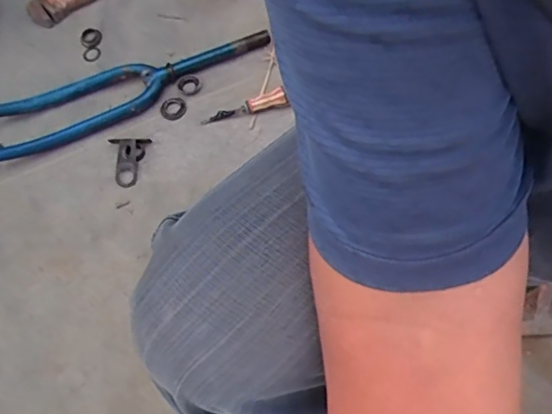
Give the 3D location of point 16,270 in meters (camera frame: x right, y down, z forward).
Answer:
(-0.391, 0.095, 0.775)

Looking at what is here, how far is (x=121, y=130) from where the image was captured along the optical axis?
86.4 cm

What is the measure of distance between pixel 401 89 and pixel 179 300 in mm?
149

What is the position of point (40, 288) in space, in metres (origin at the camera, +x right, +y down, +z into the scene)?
(-0.349, 0.121, 0.766)

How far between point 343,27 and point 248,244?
13.2cm

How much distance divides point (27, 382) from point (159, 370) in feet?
1.731

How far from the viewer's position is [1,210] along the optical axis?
801 millimetres

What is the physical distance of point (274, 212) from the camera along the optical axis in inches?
10.89

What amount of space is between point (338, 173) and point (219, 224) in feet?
0.311

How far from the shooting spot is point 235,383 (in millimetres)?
265

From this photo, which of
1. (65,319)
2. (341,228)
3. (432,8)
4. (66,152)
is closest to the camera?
(432,8)

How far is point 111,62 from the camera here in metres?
0.912

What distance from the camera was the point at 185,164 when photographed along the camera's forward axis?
0.873 meters

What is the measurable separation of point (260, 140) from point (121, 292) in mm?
325

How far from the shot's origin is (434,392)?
0.771 feet

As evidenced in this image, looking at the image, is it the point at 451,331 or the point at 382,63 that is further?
the point at 451,331

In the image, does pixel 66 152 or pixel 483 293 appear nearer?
pixel 483 293

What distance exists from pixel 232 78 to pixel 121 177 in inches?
9.82

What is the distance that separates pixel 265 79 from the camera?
0.910m

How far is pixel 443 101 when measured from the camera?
0.571ft

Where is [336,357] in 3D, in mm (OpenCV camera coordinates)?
(28, 70, 249)

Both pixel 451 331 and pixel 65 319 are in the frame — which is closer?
pixel 451 331

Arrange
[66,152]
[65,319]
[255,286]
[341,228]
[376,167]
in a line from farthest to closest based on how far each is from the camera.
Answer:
[66,152]
[65,319]
[255,286]
[341,228]
[376,167]
